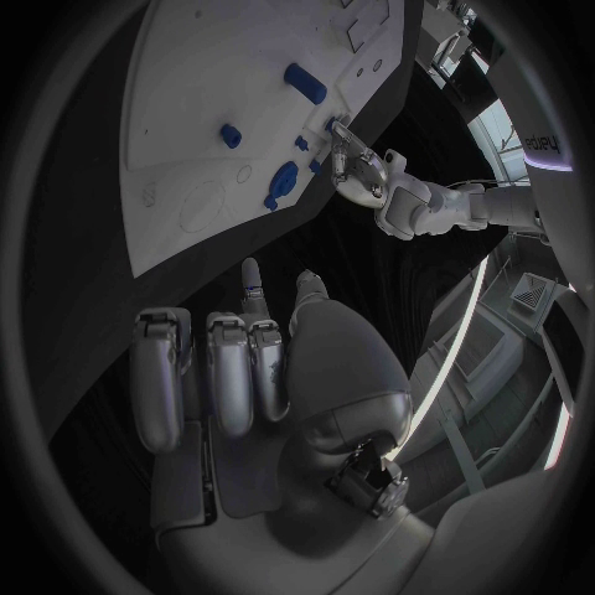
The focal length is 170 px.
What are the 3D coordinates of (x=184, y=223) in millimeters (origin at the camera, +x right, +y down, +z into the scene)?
(-125, -67, 158)

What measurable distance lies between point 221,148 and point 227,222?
12.7 centimetres

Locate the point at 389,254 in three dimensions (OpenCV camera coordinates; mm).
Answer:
(638, -229, 991)

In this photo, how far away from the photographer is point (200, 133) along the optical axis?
8.8 centimetres

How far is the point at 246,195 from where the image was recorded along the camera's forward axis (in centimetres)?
22.2

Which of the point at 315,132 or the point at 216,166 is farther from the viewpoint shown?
the point at 315,132

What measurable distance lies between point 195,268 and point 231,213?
0.10 metres

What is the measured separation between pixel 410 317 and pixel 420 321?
198 mm

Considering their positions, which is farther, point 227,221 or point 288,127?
point 227,221

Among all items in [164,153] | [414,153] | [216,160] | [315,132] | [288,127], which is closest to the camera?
[164,153]

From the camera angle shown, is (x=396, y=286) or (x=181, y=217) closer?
(x=181, y=217)

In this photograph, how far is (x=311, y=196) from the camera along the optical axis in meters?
0.50

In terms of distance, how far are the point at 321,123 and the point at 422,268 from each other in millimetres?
1402

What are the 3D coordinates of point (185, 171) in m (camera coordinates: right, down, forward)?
(-0.098, -0.090, 0.114)

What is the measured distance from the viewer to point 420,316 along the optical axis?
115.3cm

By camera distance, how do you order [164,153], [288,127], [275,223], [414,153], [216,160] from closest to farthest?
[164,153]
[216,160]
[288,127]
[275,223]
[414,153]

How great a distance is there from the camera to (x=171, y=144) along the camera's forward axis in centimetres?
7.6

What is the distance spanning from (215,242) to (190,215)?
98 mm

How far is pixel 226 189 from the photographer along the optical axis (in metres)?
0.18

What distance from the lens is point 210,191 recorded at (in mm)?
159

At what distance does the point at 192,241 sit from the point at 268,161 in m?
0.14

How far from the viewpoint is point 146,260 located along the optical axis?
0.458ft

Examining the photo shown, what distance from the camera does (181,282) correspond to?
24.2 cm
